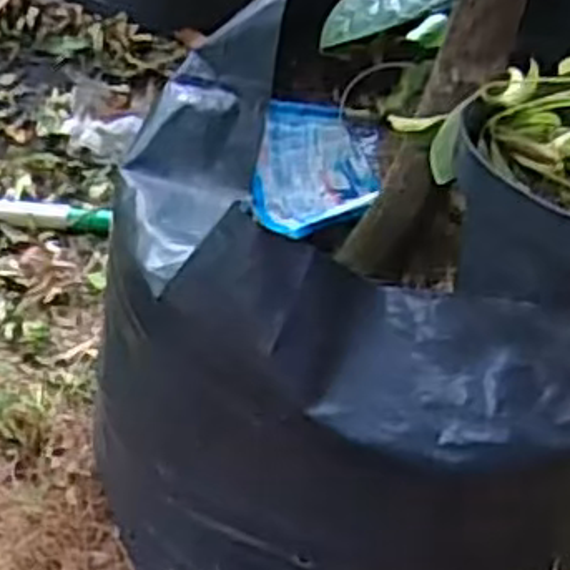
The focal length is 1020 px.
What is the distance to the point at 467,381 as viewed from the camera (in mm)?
472

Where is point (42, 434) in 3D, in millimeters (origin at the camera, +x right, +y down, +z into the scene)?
(-179, 110, 735)

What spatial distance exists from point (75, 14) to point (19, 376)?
549 millimetres

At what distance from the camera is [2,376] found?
780 millimetres

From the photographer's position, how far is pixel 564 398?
0.458 m

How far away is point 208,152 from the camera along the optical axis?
1.979 ft

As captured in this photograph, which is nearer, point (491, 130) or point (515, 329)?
point (515, 329)

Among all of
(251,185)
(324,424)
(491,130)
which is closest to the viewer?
(324,424)

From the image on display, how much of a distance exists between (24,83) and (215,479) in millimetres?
688

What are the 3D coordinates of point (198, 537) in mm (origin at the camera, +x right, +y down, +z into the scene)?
(-49, 145, 575)

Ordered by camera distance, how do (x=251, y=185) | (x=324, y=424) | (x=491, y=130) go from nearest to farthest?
(x=324, y=424) < (x=491, y=130) < (x=251, y=185)

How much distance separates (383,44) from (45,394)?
1.173ft

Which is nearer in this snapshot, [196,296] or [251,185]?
[196,296]

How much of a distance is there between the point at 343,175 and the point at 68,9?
2.143ft

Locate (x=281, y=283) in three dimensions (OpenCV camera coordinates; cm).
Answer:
(-0.2, -0.1, 45.4)

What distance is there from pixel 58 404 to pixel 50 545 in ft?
0.433

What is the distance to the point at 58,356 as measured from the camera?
80.6cm

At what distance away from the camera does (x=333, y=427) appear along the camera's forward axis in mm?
459

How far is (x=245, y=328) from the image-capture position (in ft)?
1.516

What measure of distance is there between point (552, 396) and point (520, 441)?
0.079ft

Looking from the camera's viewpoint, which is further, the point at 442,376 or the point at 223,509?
the point at 223,509

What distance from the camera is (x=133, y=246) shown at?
0.522 meters

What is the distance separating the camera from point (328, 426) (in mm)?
459
